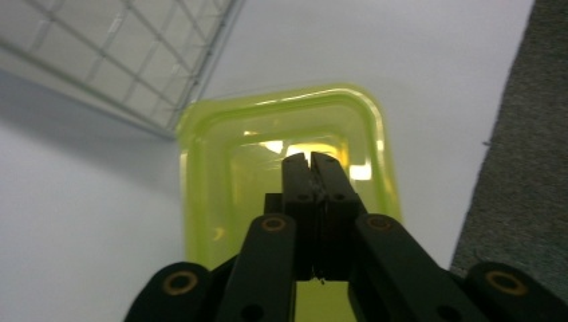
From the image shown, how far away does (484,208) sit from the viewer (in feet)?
2.57

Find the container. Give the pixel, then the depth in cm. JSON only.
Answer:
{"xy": [215, 167], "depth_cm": 20.3}

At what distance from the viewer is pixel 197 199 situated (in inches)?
7.77

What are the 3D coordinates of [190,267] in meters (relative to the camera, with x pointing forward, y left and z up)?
(0.059, 0.019, -0.022)

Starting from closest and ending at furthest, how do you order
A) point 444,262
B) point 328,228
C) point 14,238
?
point 328,228, point 444,262, point 14,238

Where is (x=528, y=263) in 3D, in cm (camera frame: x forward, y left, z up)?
(75.3, -63.8, -26.8)

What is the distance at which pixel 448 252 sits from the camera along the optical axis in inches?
7.27

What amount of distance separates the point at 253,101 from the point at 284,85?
0.03 m

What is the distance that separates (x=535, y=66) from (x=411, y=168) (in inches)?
37.17

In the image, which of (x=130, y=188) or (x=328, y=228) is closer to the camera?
(x=328, y=228)

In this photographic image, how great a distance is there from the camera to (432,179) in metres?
0.19

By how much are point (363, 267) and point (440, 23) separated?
8.47 inches

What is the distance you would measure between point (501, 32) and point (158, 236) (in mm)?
286

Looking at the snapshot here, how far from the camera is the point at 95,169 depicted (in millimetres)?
223

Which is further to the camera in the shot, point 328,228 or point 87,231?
point 87,231

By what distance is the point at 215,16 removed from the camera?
223 mm

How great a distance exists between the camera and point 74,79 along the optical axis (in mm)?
221

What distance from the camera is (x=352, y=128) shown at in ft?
0.66
